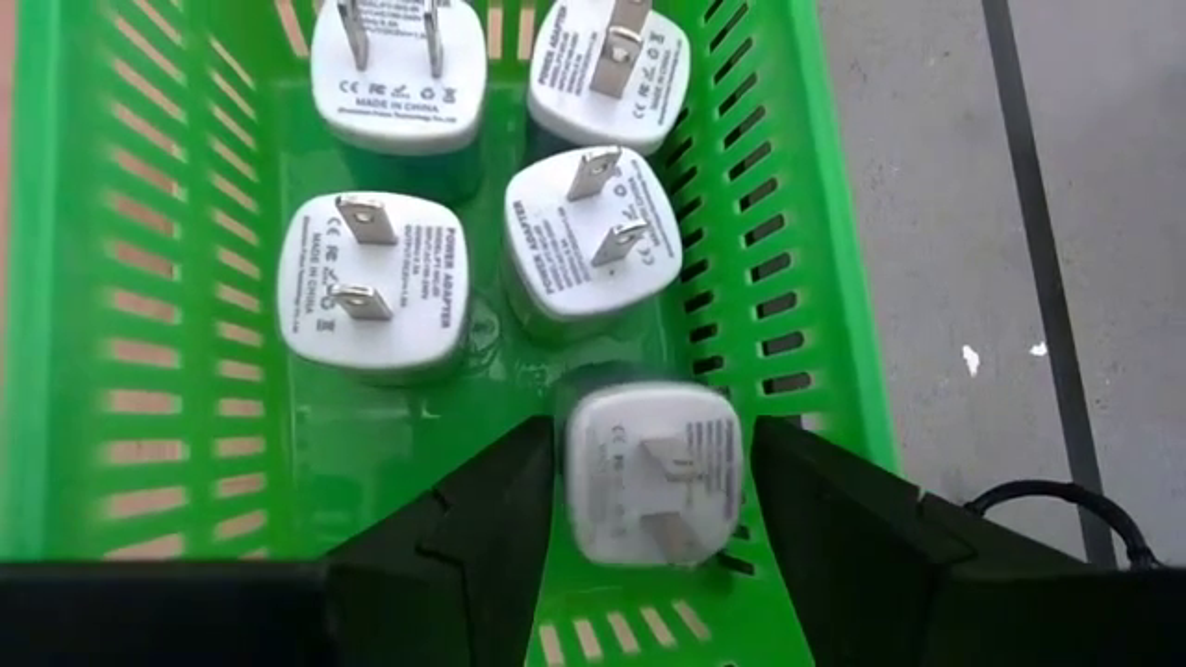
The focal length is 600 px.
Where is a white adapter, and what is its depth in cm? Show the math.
Pixel: (653, 469)
Edge pixels: (654, 380), (654, 566)
Size in pixels = 566 - 380 = 186 px
Real size ≈ 2.8 cm
Distance = focal length * real size / size in pixels = 600 * 2.8 / 186 = 9.0 cm
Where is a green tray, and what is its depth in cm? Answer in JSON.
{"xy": [112, 334], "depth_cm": 7.9}
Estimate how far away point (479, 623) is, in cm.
6.3
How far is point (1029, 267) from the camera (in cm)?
18.2
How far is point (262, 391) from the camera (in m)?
0.120
